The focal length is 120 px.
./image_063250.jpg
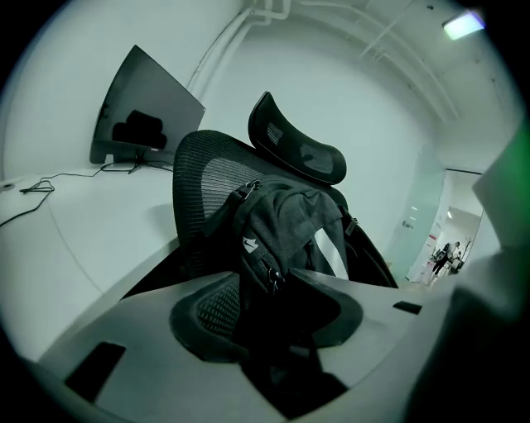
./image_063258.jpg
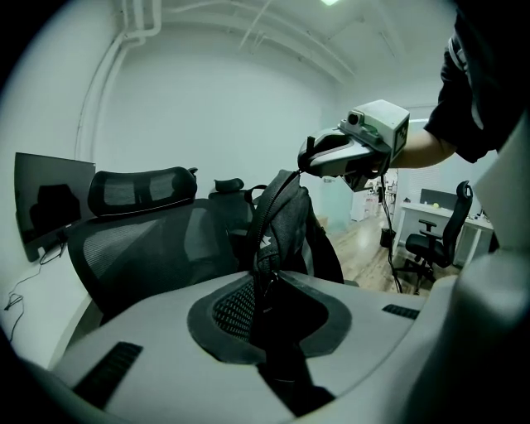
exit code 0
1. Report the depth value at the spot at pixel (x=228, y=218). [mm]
1299 mm
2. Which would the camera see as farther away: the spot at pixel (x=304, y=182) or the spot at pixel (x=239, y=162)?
The spot at pixel (x=304, y=182)
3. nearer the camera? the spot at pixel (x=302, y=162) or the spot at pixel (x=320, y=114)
The spot at pixel (x=302, y=162)
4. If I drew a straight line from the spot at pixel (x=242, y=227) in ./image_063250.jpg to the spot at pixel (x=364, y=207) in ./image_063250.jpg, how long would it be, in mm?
1526 mm
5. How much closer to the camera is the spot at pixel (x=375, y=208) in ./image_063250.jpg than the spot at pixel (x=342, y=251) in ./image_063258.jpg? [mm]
567 mm
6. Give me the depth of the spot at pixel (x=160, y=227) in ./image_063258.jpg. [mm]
313 mm
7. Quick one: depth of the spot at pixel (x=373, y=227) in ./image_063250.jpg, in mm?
1198 mm
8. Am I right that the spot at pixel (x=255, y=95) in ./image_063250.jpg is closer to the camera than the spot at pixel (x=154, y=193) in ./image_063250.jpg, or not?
No
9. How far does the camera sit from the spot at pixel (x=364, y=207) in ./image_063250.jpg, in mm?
1164 mm
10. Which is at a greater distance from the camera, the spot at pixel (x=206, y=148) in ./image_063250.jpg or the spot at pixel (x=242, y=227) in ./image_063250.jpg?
The spot at pixel (x=206, y=148) in ./image_063250.jpg
